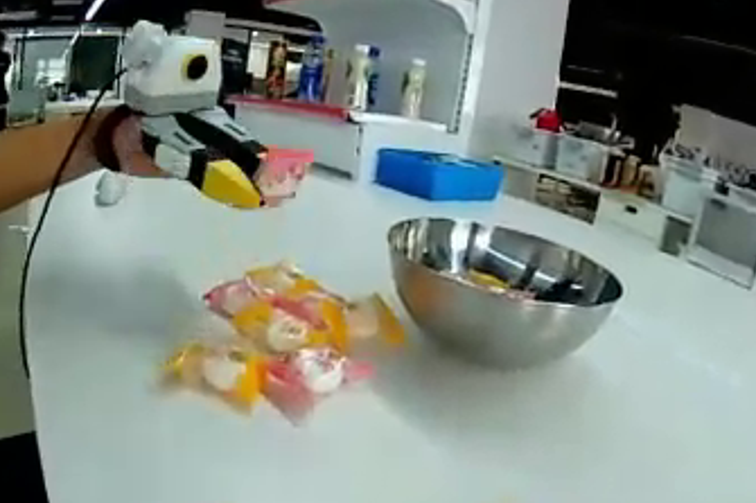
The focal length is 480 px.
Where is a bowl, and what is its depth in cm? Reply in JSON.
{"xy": [488, 253], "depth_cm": 45.2}
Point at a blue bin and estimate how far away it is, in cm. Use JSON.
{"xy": [443, 177], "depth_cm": 102.9}
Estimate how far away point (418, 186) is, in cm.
104.6
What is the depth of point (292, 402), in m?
0.306
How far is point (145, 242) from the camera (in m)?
0.547
